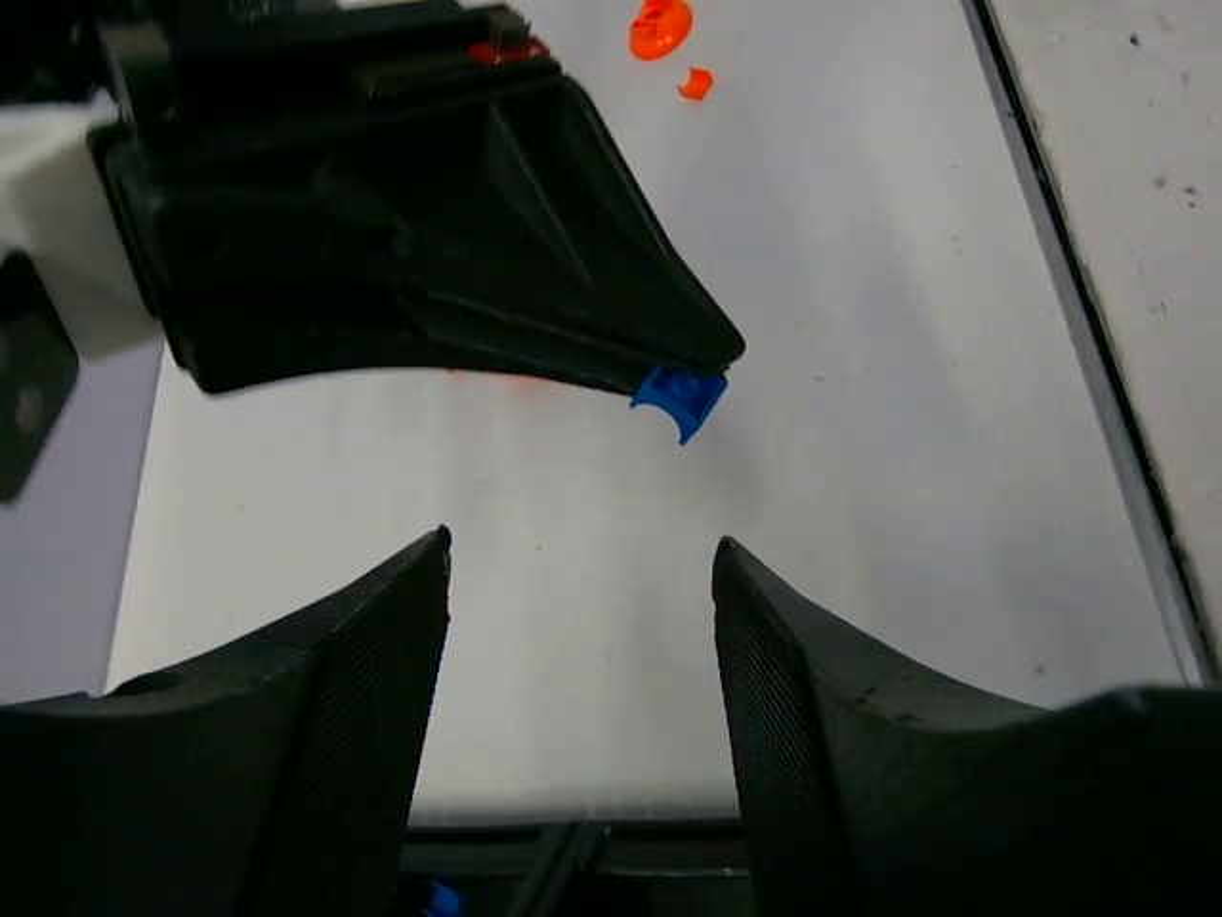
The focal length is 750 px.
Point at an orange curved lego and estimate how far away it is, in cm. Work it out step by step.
Pixel: (659, 29)
Edge pixels: (631, 30), (690, 30)
Size in pixels = 690 − 631 = 59 px
True size ≈ 3.9 cm
Distance = focal length × true size ÷ size in pixels = 750 × 3.9 ÷ 59 = 49.6 cm
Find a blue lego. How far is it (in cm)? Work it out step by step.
Pixel: (690, 396)
Edge pixels: (652, 374), (708, 414)
Size in pixels = √((708 − 652)² + (414 − 374)²) = 69 px
True size ≈ 1.6 cm
Distance = focal length × true size ÷ size in pixels = 750 × 1.6 ÷ 69 = 17.4 cm
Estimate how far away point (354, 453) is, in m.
0.52
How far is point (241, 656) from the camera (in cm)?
8.8
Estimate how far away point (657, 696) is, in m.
0.37
